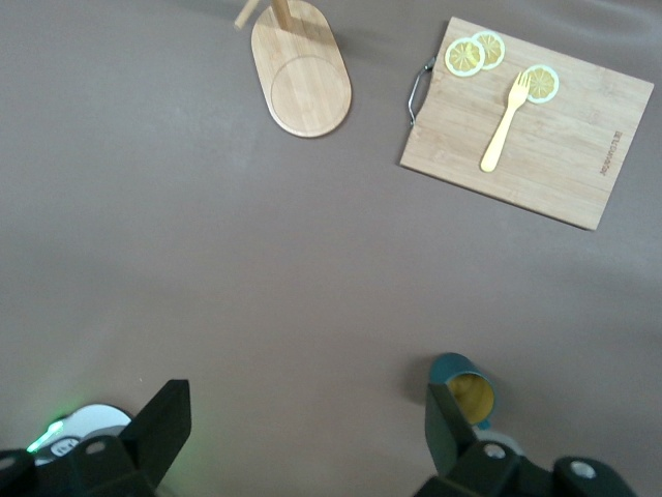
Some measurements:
Prompt: The bamboo cutting board at 563,155 closer than 40 centimetres to the lens?
Response: nope

Prompt: What's the distance from my viewpoint to point 606,279?
Response: 65.4 centimetres

Prompt: which one is more distant point 54,472 or point 474,197
Response: point 474,197

Prompt: What is the direct line distance between the bamboo cutting board at 563,155 and point 606,279?
Response: 21.6 centimetres

Prompt: What's the camera's distance to point 562,173?
Response: 62.8 centimetres

